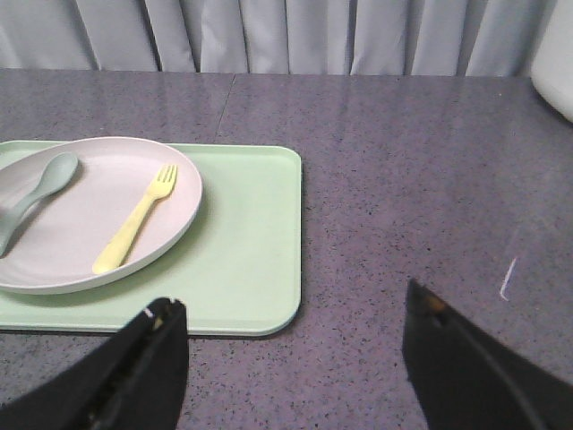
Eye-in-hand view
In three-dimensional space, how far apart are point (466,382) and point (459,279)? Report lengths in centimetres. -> They're about 32.6 centimetres apart.
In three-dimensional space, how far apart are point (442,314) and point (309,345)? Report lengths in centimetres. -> They're about 25.0 centimetres apart.
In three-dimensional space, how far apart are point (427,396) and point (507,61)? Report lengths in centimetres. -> They're about 73.1 centimetres apart.
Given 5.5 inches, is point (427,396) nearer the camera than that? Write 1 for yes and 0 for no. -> 1
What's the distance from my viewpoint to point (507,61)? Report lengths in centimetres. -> Around 70.0 centimetres.
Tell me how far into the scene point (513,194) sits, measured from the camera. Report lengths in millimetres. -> The camera is 474 millimetres from point (513,194).
